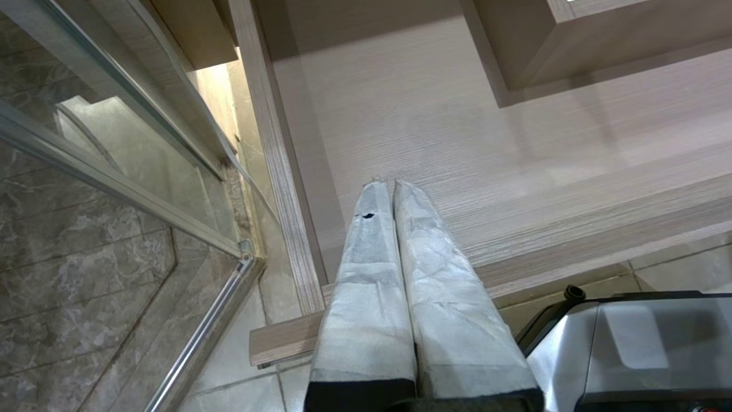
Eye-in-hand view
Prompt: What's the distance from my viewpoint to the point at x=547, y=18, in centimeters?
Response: 36.7 centimeters.

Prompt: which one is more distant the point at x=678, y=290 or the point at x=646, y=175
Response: The point at x=678, y=290.

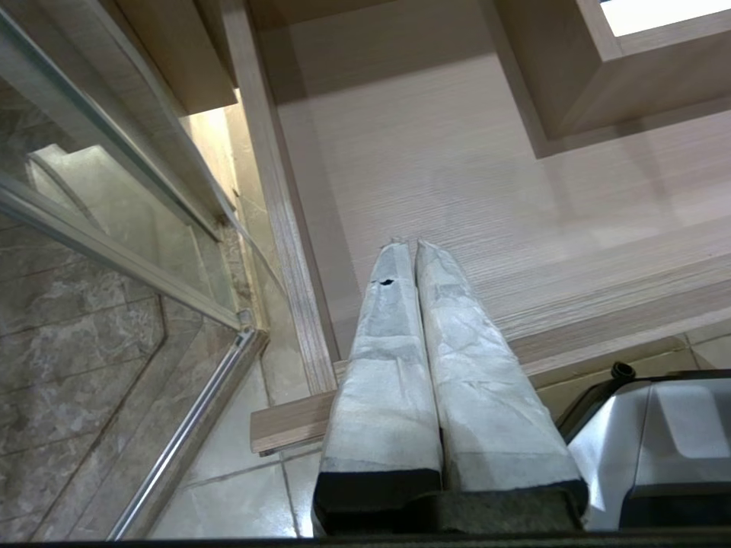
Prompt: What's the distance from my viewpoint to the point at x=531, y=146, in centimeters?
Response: 45.9 centimeters.

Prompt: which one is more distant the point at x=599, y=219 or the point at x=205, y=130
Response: The point at x=205, y=130.

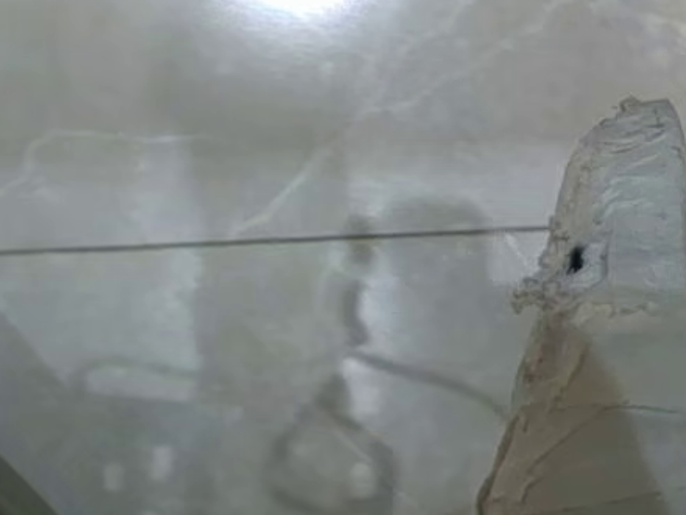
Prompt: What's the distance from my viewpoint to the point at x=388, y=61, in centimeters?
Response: 63.9 centimeters.

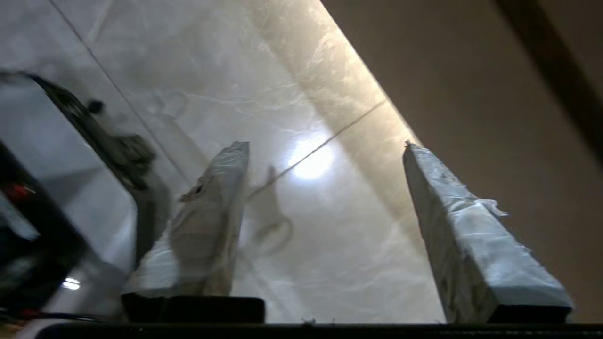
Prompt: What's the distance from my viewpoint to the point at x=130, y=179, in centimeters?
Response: 44.4 centimeters.

